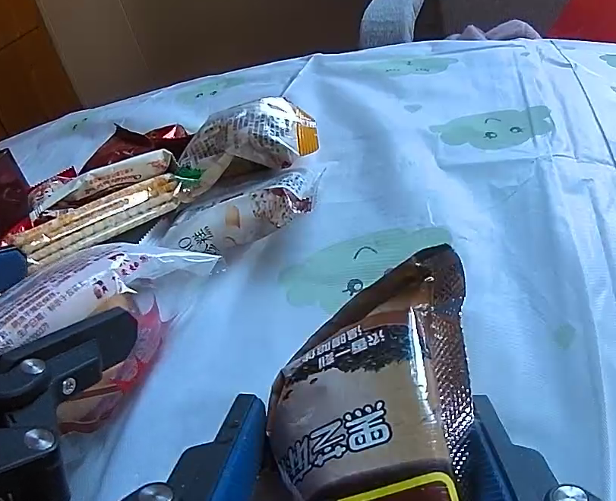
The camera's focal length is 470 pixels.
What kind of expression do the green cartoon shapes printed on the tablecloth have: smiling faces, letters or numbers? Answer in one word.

Smiling

Would the brown-black sesame packet near (386, 437) be farther from the viewpoint than pixel (29, 23)?

nope

What's the distance to pixel (201, 51) from the camera position in centimetres? Round it. Say it as you would aloud.

one hundred forty-four centimetres

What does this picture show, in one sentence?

A gripper is at a brown packet on a cloth-covered table, with a pile of other wrapped snacks off to the left.

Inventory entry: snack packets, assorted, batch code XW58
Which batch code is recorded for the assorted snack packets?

The recorded batch code is XW58.

Which sits in front relative to the camera, pixel (32, 62) or pixel (307, 74)?

pixel (307, 74)

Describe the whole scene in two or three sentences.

A table is covered with a white cloth printed with pale green cartoon shapes, and several wrapped snacks are piled on its left side. Black and blue gripper parts reach in from the bottom, on either side of a brown packet with Chinese writing. Part of a person is visible at the far edge of the table.

